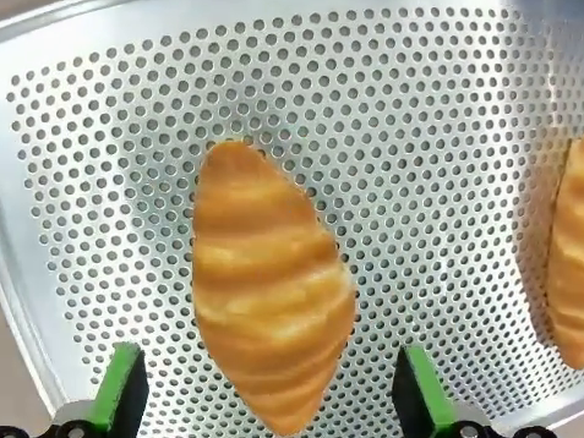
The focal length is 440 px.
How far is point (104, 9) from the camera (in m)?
0.17
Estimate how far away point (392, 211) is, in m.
0.21
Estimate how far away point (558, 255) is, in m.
0.20
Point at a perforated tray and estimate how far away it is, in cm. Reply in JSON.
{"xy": [420, 88], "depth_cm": 19.0}
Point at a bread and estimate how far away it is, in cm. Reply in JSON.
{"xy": [273, 288], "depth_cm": 16.5}
